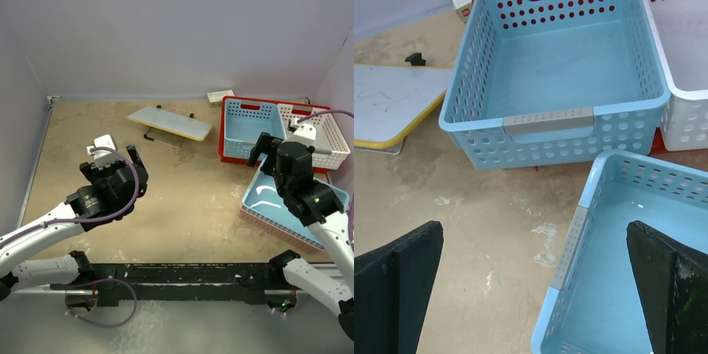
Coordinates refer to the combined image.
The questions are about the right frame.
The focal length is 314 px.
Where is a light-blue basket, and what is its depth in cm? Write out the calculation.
Pixel: (547, 146)
Endpoints: (450, 84), (667, 84)
Apparent span = 667 - 450 = 217 px
True span ≈ 21.2 cm
Depth = focal length × true span / apparent span = 314 × 21.2 / 217 = 30.7 cm
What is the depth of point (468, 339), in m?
0.40
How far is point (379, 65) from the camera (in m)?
0.51
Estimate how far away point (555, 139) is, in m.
0.30
